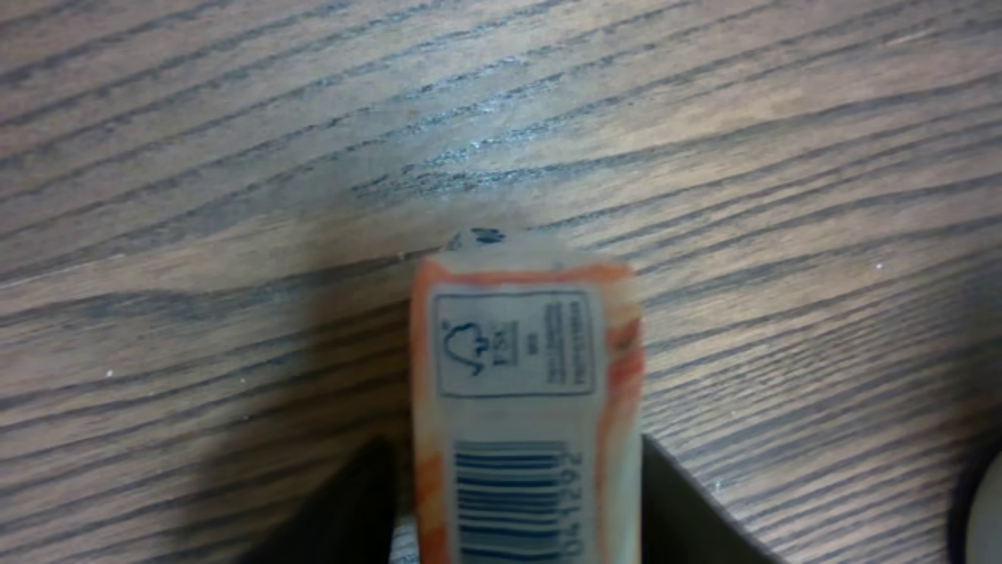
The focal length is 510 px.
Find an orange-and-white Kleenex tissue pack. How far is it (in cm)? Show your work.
Pixel: (526, 353)
Edge pixels: (412, 396), (639, 396)
Size in the image = 639 - 412 = 227 px
True size ≈ 2.6 cm
Depth = focal length · true size / size in the image = 510 · 2.6 / 227 = 5.8 cm
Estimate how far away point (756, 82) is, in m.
0.110
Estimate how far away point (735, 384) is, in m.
0.112
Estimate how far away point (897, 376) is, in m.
0.118
